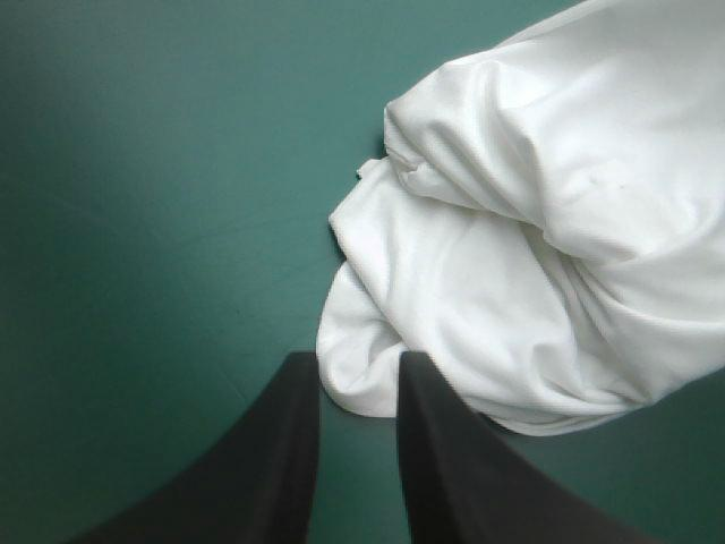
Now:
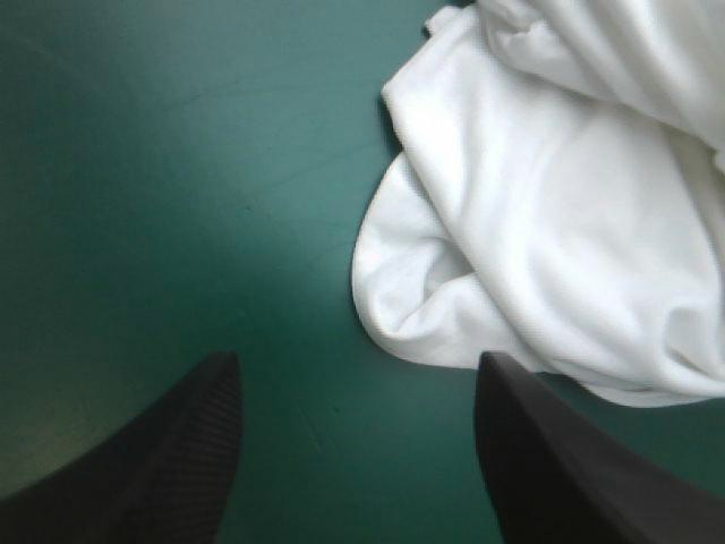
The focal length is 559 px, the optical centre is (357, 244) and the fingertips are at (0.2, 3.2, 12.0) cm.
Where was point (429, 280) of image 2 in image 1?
[372, 351]
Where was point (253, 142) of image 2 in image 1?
[239, 264]
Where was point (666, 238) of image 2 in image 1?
[528, 298]
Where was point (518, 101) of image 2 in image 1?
[422, 216]
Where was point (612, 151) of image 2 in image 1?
[487, 243]
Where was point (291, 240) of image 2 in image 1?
[270, 332]
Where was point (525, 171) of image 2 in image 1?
[429, 264]
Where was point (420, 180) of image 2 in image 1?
[360, 279]
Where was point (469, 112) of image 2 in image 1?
[388, 227]
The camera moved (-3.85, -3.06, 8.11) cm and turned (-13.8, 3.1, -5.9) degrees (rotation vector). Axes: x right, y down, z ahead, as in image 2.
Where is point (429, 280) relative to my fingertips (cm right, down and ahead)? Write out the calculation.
Match in image 1: (372, 351)
Lens distortion: small
With the camera's turn undone = (372, 351) rotated by (13.8, -3.1, 5.9) degrees = (338, 215)
Disparity in x = 338 - 429 = -91 px
Pixels from centre = 338 - 357 = -19 px
Depth = (focal length × move right - pixels from centre × move ahead) / disparity = (559 × (-3.85) - (-19) × 8.11) / (-91) = (-2152.15 - (-154.09)) / (-91) = -1998.06 / (-91) = 22.0 cm
Right of the camera = (x - centre x) × depth / focal length = (429 - 357) × 22.0 / 559 = 2.8 cm
Down from the camera = (y - centre y) × depth / focal length = (280 - 244) × 22.0 / 559 = 1.4 cm
Offset = (right, down, depth) - fingertips = (2.8, 1.4, 22.0) - (0.2, 3.2, 12.0) = (2.6, -1.8, 10.0) cm
Would closing now pinch that exact spot? no
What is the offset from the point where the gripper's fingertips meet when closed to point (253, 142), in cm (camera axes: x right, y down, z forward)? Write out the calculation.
Match in image 1: (239, 264)
Lens distortion: small
With the camera's turn undone = (239, 264) rotated by (13.8, -3.1, 5.9) degrees = (209, 113)
Disparity in x = 209 - 253 = -44 px
Pixels from centre = 209 - 357 = -148 px
Depth = (focal length × move right - pixels from centre × move ahead) / disparity = (559 × (-3.85) - (-148) × 8.11) / (-44) = (-2152.15 - (-1200.28)) / (-44) = -951.87 / (-44) = 21.6 cm
Right of the camera = (x - centre x) × depth / focal length = (253 - 357) × 21.6 / 559 = -4.0 cm
Down from the camera = (y - centre y) × depth / focal length = (142 - 244) × 21.6 / 559 = -3.9 cm
Offset = (right, down, depth) - fingertips = (-4.0, -3.9, 21.6) - (0.2, 3.2, 12.0) = (-4.2, -7.1, 9.6) cm
Would closing now pinch that exact spot? no
